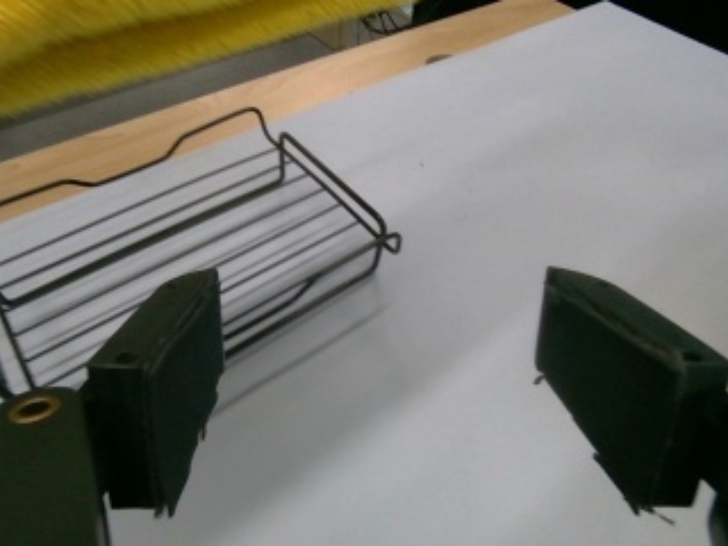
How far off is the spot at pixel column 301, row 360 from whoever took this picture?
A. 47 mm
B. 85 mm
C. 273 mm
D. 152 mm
C
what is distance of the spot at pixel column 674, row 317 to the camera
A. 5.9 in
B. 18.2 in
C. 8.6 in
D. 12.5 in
D
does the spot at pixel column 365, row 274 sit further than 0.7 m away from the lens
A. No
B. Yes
A
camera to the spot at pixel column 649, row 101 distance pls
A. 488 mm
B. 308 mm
A
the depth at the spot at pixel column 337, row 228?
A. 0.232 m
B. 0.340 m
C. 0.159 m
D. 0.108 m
B
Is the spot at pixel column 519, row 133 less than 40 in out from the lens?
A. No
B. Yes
B
